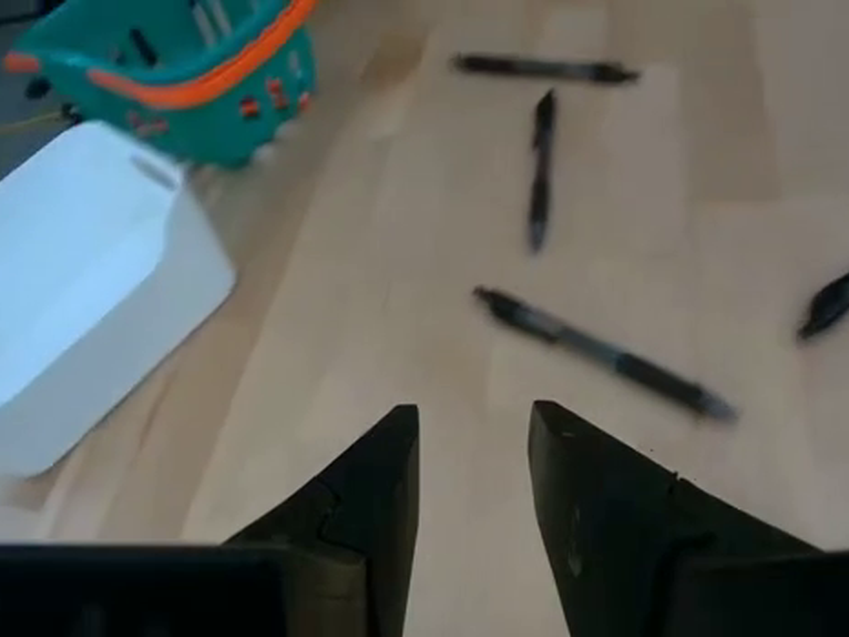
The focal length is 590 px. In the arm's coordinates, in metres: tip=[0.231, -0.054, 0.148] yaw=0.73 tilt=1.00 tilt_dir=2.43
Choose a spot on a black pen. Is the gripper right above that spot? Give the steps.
Black pen: pixel (514, 312)
Where the gripper would land: (514, 616)
Gap right in the picture ≈ 0.017 m
Gap up in the picture ≈ 0.145 m
Picture right, in the arm's axes = (cos(yaw), sin(yaw)) = (cos(0.73), sin(0.73)) = (0.745, 0.667)
Picture up, in the arm's axes = (-sin(yaw), cos(yaw)) = (-0.667, 0.745)
Move = gap right · picture right + gap up · picture up = 0.017 · (0.745, 0.667) + 0.145 · (-0.667, 0.745) = (-0.084, 0.119) m
Target = tip + move = (0.231, -0.054) + (-0.084, 0.119) = (0.147, 0.065) m
Distance to move = √((-0.084)² + 0.119²) = 0.146 m
Lined up (within 0.02 m)? 0.146 ≥ 0.02, so no
